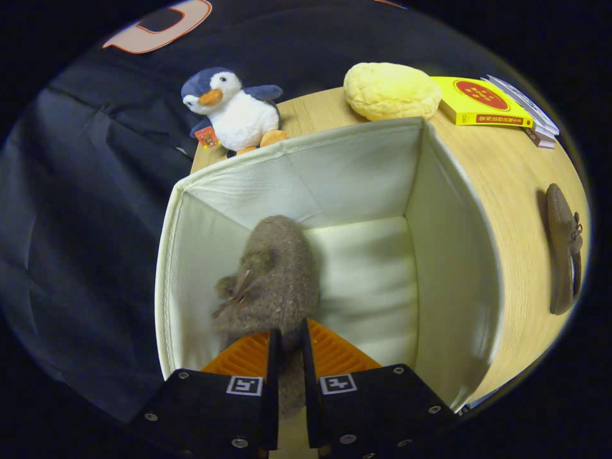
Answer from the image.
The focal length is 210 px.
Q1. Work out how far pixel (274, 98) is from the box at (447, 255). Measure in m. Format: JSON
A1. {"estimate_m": 0.344}

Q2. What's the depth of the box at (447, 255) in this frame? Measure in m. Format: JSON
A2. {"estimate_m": 0.117}

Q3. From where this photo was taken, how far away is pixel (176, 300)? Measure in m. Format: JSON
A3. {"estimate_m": 0.118}

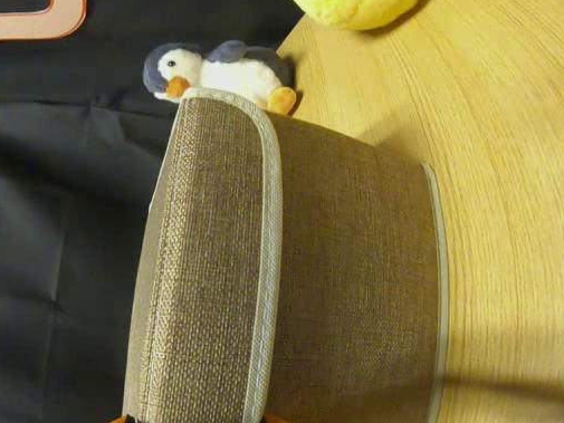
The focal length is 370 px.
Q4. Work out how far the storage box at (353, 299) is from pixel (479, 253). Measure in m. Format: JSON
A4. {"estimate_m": 0.097}

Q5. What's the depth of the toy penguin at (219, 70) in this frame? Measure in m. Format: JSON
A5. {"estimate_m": 0.446}

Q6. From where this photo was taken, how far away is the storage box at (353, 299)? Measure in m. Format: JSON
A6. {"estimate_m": 0.175}

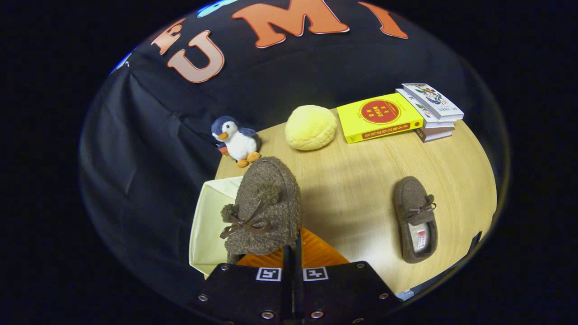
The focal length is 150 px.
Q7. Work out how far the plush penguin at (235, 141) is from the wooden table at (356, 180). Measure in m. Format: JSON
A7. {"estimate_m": 0.416}

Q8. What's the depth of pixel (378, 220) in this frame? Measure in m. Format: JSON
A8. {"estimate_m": 0.283}

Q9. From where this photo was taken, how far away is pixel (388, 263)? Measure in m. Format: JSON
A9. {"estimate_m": 0.208}

